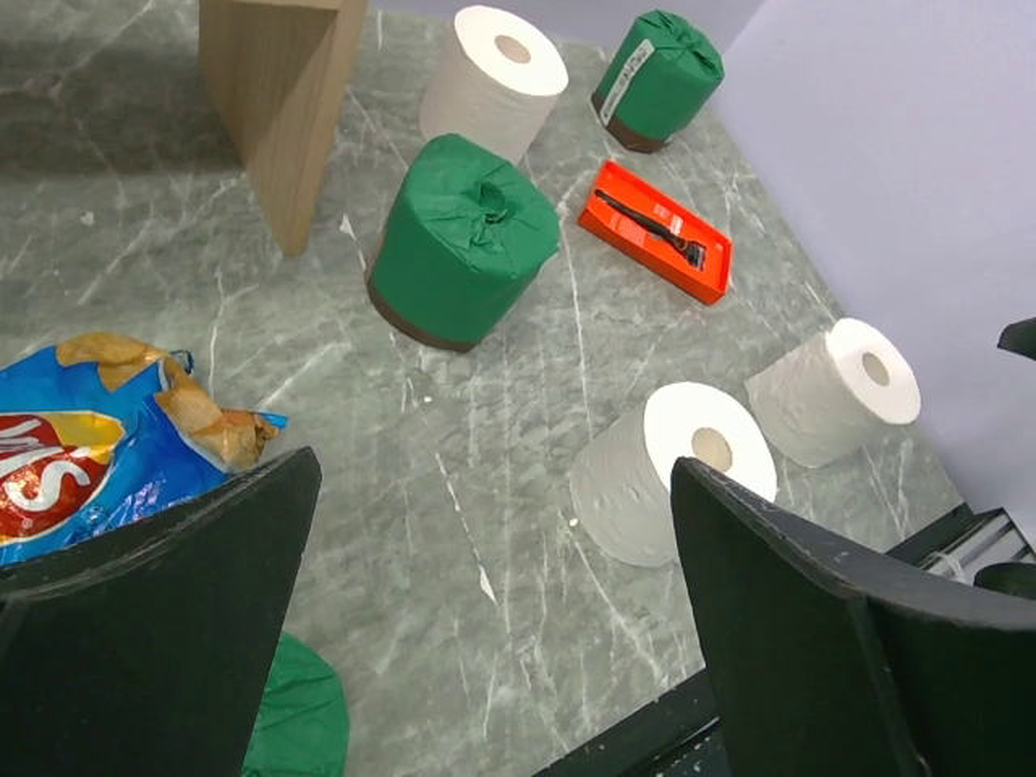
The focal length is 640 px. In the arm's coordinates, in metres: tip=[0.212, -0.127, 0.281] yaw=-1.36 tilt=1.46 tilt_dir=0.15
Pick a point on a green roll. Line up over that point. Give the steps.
Green roll: at (470, 235)
Spot straight below the gripper: (298, 654)
Offset right in the picture ≈ 0.042 m
Offset up in the picture ≈ 0.234 m
Picture right, in the arm's axes = (cos(yaw), sin(yaw)) = (cos(-1.36), sin(-1.36)) = (0.209, -0.978)
Picture up, in the arm's axes = (-sin(yaw), cos(yaw)) = (0.978, 0.209)
Move = offset right × picture right + offset up × picture up = 0.042 × (0.209, -0.978) + 0.234 × (0.978, 0.209) = (0.238, 0.008) m
Target = tip + move = (0.212, -0.127) + (0.238, 0.008) = (0.450, -0.119) m
Length of the move = √(0.238² + 0.008²) = 0.238 m
Lined up before the move (within 0.02 m)? 0.238 ≥ 0.02, so no
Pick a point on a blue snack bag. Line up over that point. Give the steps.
Blue snack bag: at (114, 437)
Spot straight below the gripper: (298, 654)
Offset right in the picture ≈ -0.111 m
Offset up in the picture ≈ 0.070 m
Picture right, in the arm's axes = (cos(yaw), sin(yaw)) = (cos(-1.36), sin(-1.36)) = (0.209, -0.978)
Picture up, in the arm's axes = (-sin(yaw), cos(yaw)) = (0.978, 0.209)
Move = offset right × picture right + offset up × picture up = -0.111 × (0.209, -0.978) + 0.070 × (0.978, 0.209) = (0.045, 0.123) m
Target = tip + move = (0.212, -0.127) + (0.045, 0.123) = (0.257, -0.004) m
Length of the move = √(0.045² + 0.123²) = 0.131 m
Lined up before the move (within 0.02 m)? 0.131 ≥ 0.02, so no
